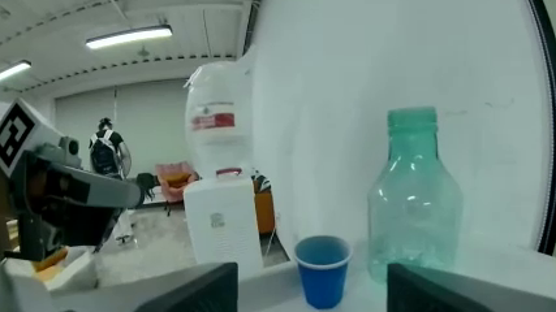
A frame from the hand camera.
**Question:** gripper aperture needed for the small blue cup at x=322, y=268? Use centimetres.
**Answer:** about 5.5 cm

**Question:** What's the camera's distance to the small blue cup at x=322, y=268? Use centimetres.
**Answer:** about 19.8 cm

